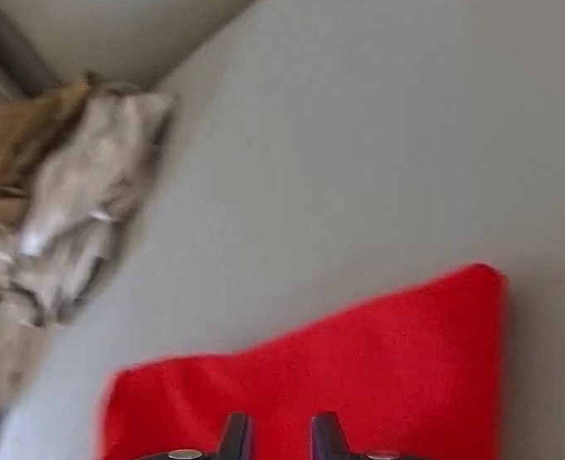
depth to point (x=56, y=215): 16.5 inches.
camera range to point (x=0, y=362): 19.9 inches.
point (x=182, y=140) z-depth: 14.7 inches.
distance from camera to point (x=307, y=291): 8.4 inches.
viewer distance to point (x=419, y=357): 5.8 inches.
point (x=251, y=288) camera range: 9.5 inches.
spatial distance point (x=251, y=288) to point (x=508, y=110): 4.7 inches.
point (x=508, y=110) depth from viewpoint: 7.0 inches.
